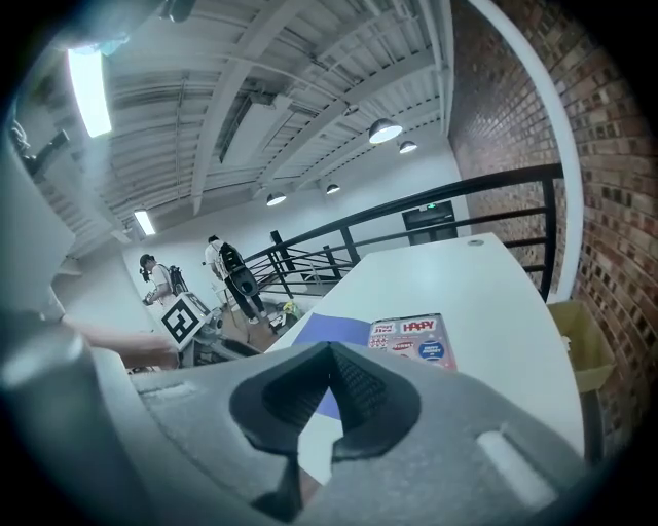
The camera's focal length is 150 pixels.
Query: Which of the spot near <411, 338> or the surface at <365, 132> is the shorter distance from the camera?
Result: spot near <411, 338>
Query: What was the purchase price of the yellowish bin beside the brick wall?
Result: The price of the bin cannot be determined from the photo.
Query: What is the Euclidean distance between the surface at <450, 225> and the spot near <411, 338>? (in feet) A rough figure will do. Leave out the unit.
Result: 3
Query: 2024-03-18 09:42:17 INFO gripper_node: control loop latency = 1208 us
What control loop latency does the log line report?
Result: The log line reports a control loop latency of 1208 us.
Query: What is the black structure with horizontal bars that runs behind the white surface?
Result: A metal railing.
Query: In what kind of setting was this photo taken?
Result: An indoor space with a brick wall and exposed ceiling beams.
